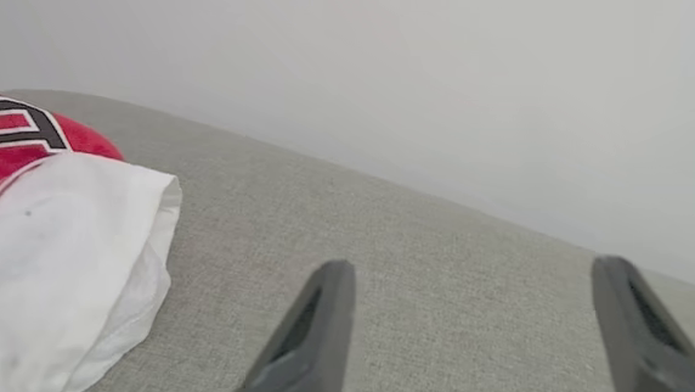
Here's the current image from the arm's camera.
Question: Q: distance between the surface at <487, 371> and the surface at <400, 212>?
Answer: 132 millimetres

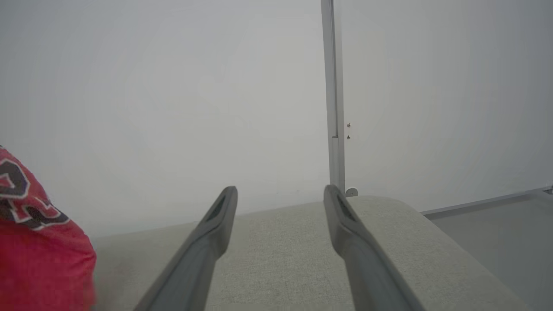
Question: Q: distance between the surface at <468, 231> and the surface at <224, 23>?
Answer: 1087 millimetres

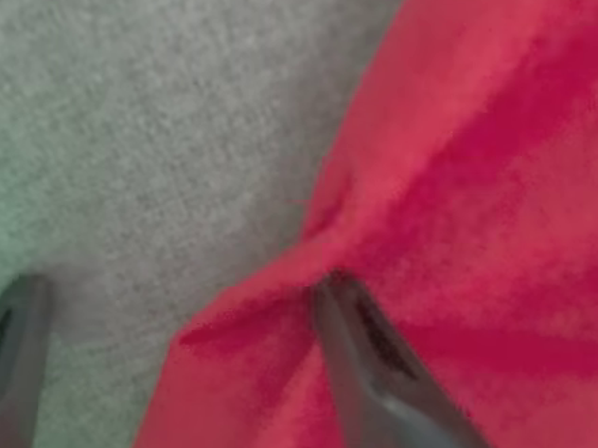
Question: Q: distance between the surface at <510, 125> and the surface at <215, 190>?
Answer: 42 millimetres

